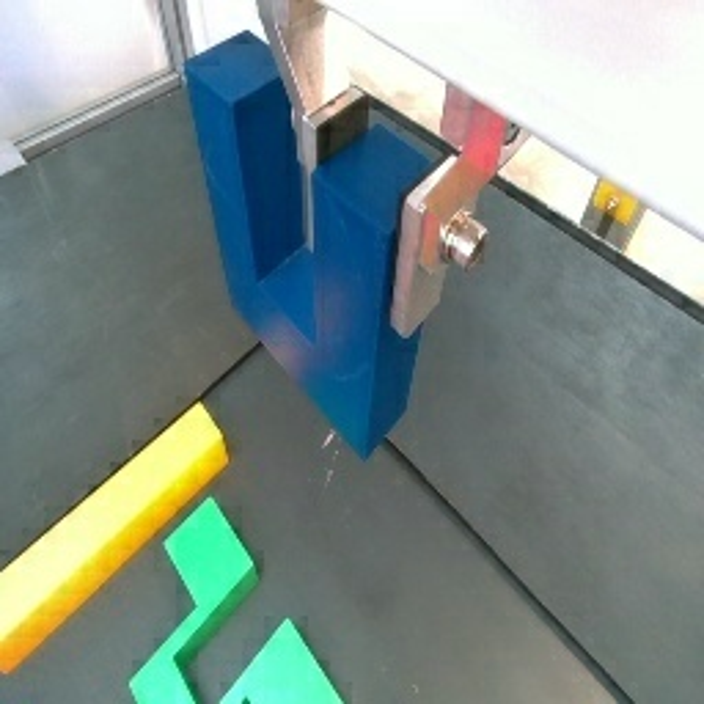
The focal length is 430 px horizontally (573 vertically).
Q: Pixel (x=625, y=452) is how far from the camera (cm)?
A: 32.5cm or so.
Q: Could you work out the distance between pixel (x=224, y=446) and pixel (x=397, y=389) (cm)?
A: The distance is about 25.1cm.
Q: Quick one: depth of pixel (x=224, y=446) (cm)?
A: 39.2cm.
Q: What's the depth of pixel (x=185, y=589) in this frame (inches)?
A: The depth is 13.9in.
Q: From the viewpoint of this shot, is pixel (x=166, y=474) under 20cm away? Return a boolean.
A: False
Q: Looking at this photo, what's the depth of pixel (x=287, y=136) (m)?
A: 0.179m, roughly.
